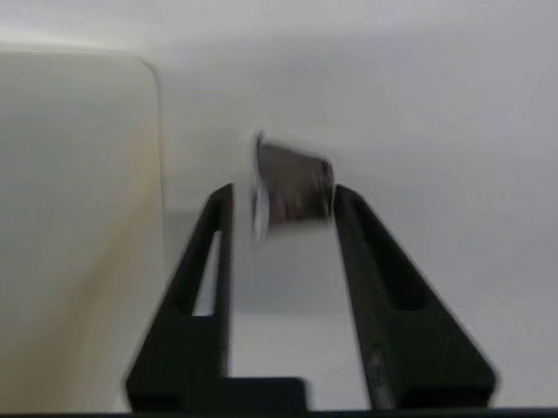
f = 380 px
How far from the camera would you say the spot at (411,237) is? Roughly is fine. 16 cm
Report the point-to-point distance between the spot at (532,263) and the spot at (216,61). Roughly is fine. 16 cm
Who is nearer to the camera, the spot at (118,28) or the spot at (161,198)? the spot at (118,28)
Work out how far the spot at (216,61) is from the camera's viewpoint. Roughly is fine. 14 cm
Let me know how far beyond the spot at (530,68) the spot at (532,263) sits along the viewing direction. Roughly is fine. 3 cm
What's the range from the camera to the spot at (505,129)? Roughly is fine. 15 cm
